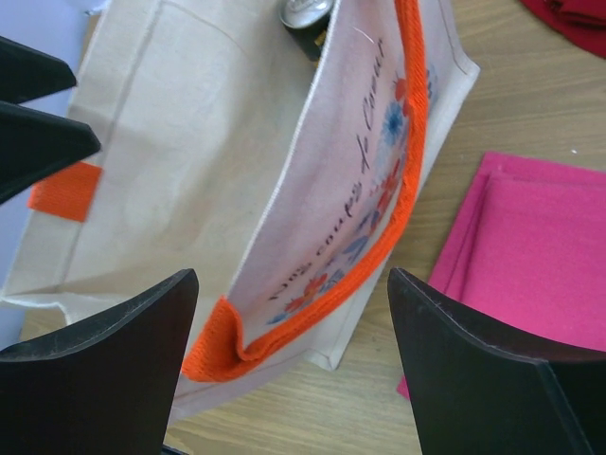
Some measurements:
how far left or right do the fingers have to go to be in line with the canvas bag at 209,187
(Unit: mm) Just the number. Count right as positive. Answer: -78
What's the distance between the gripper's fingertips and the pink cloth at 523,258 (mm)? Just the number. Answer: 227
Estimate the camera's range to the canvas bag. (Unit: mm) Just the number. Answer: 331
